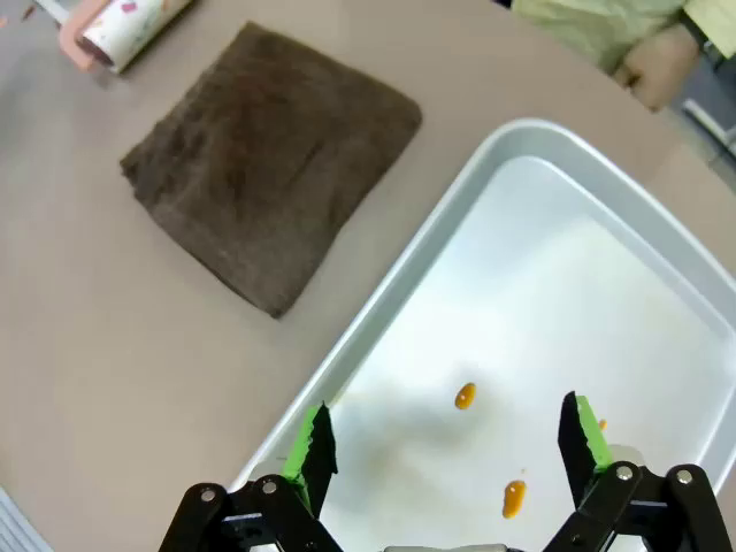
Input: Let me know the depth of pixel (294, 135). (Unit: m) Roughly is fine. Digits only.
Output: 0.26
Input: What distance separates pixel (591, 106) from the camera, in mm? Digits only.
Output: 272
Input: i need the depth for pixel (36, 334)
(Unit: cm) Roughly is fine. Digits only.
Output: 25
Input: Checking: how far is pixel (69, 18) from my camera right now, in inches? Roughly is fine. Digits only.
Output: 9
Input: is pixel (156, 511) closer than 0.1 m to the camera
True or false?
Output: False
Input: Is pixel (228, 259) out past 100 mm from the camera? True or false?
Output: True
